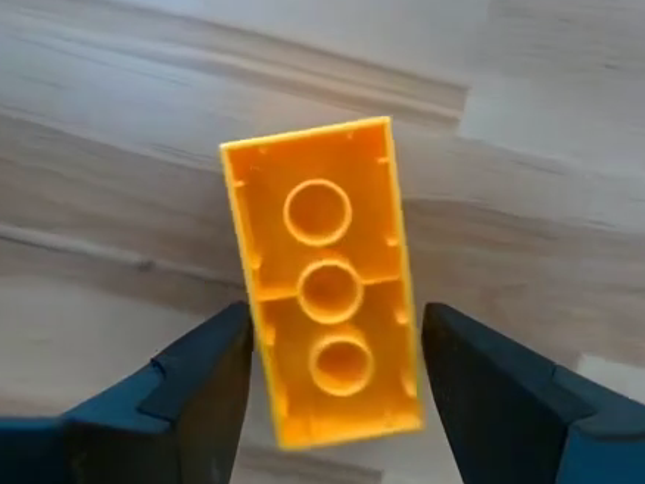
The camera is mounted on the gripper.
For a 0.59 inches opening, is the orange-yellow block narrow enough? -> Nope.
